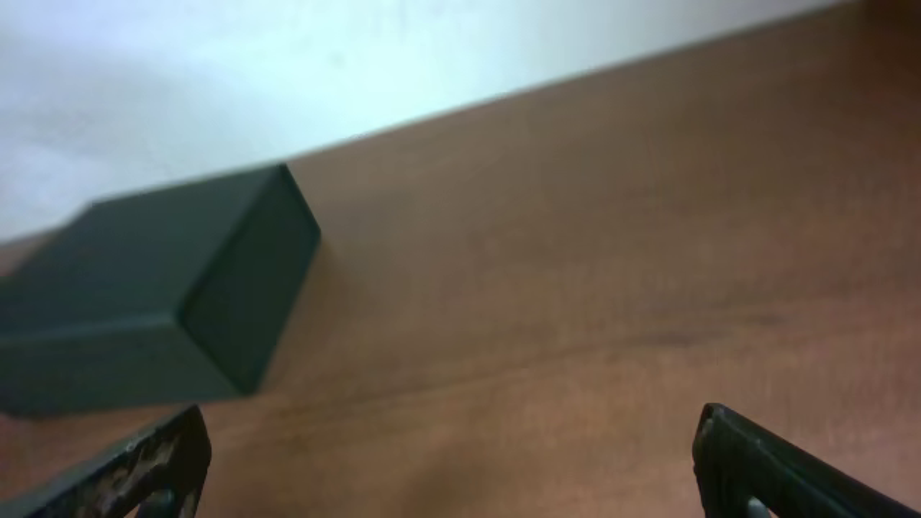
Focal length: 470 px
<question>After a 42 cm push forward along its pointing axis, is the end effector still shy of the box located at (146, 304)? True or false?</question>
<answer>False</answer>
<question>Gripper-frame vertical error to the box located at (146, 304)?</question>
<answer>7.0 cm down</answer>
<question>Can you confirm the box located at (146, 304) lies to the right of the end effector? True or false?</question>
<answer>False</answer>
